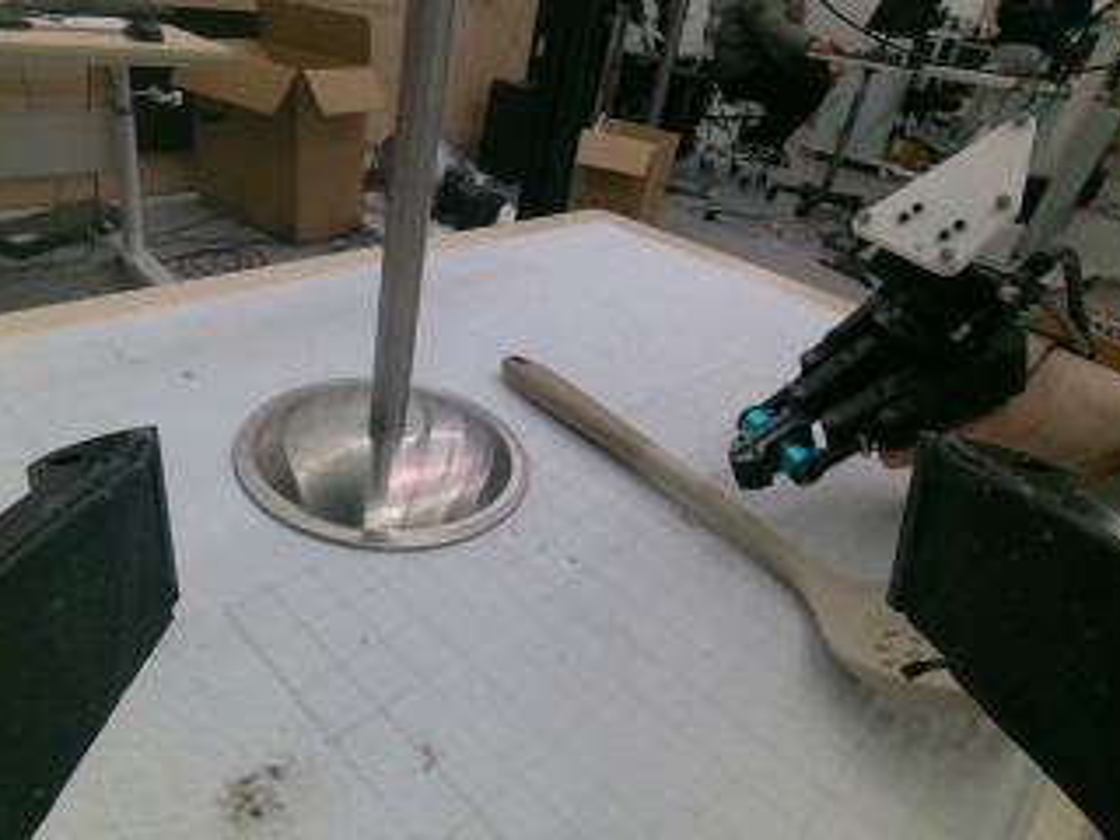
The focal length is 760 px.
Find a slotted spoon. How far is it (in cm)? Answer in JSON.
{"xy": [873, 642], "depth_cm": 30.0}
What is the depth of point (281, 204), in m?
2.423
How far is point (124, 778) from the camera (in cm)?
23.1
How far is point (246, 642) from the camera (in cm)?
28.1
